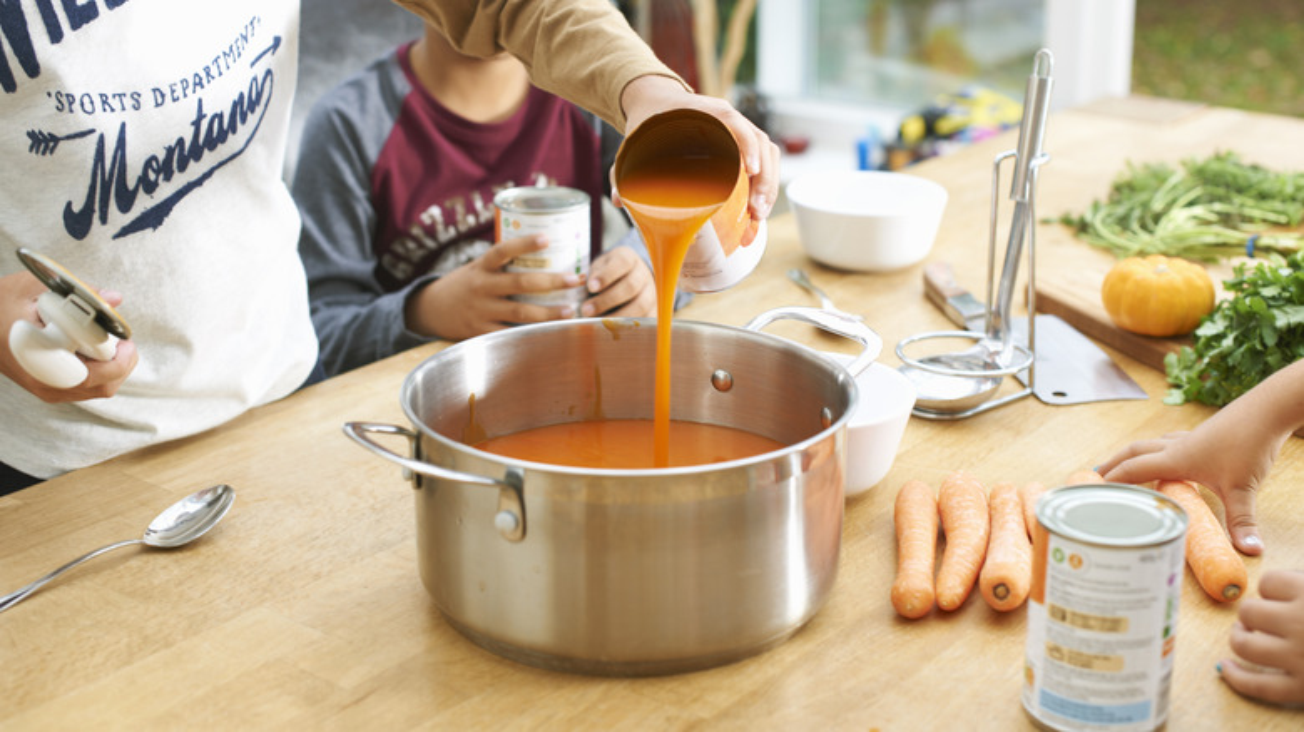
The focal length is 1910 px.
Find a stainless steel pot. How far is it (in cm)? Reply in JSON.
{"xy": [631, 523], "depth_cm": 103.9}
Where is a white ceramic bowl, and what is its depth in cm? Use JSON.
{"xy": [866, 218], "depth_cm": 164.8}
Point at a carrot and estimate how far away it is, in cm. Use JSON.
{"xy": [962, 537], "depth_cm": 118.9}
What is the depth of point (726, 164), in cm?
124.5
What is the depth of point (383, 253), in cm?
184.1
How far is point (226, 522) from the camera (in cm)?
124.8
